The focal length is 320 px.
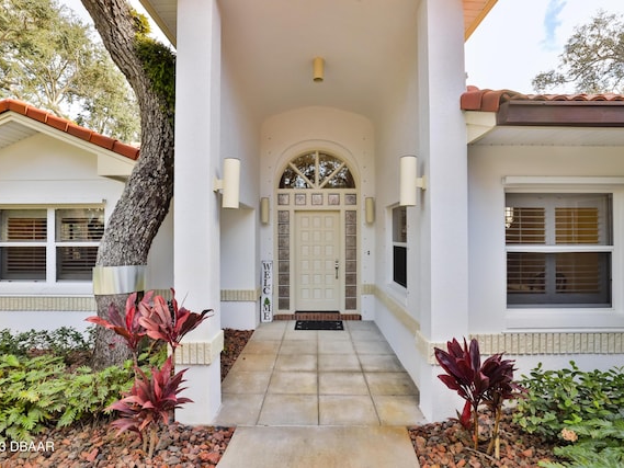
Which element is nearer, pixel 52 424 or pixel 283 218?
pixel 52 424

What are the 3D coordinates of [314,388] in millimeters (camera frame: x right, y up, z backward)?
(29, -1897, -3924)

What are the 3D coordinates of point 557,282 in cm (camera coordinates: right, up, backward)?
(289, -57, -372)

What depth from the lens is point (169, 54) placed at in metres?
4.07

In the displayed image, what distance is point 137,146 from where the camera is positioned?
526 cm

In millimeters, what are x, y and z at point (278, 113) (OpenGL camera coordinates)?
(-732, 2612, -6930)

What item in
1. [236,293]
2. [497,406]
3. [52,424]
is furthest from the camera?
[236,293]

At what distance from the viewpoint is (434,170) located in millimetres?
3225

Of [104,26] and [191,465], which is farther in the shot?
[104,26]

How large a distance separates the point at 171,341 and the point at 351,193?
5.18 m

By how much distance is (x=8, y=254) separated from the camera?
5.71m

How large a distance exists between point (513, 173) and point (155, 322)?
13.0ft

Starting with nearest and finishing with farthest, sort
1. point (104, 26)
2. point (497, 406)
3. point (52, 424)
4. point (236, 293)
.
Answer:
point (497, 406) < point (52, 424) < point (104, 26) < point (236, 293)

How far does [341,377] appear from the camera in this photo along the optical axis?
4221 mm

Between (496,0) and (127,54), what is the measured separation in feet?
15.4

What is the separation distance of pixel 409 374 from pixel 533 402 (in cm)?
156

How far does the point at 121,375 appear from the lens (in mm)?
3382

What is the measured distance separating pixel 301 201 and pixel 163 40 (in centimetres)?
381

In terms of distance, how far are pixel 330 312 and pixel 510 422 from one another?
14.5ft

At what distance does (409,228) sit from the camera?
4.32m

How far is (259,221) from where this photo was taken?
697cm

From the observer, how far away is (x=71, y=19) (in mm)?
12159

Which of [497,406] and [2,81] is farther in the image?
[2,81]
